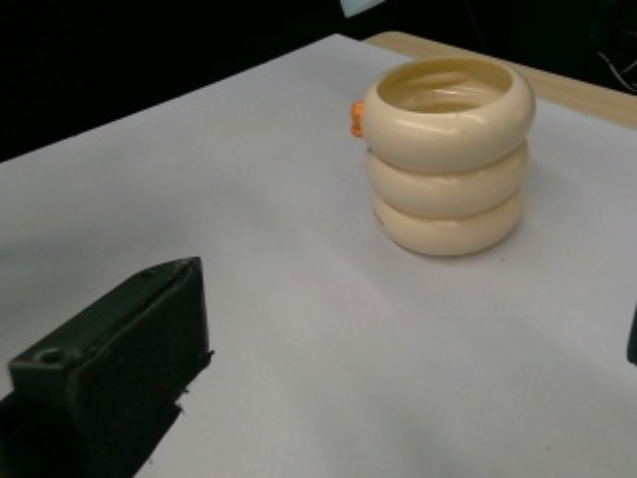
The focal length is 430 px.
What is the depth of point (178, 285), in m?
0.075
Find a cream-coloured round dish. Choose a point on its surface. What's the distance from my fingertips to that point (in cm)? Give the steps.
Where the fingertips would meet: pixel (407, 264), depth ≈ 11.2 cm
Cream-coloured round dish: pixel (423, 116), depth ≈ 22.4 cm
Ahead = object depth - fingertip depth = 22.4 - 11.2 = 11.2 cm
Right of the fingertips ≈ 1.7 cm
Down from the fingertips ≈ -7.0 cm
Distance = sqrt(ahead^2 + right^2 + down^2) = sqrt(11.2^2 + 1.7^2 + (-7.0)^2) = 13.3 cm
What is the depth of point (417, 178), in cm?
24.5
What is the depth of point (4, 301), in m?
0.309
